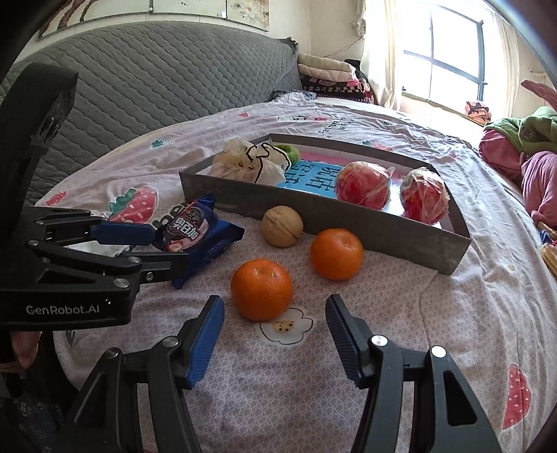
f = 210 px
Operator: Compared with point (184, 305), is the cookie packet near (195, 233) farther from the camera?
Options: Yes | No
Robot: Yes
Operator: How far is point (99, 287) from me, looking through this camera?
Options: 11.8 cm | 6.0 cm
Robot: 6.0 cm
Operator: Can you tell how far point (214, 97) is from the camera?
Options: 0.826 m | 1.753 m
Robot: 0.826 m
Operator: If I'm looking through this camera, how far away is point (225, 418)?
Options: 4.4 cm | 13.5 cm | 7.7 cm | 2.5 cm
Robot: 7.7 cm
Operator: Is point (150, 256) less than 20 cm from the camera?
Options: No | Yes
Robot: Yes
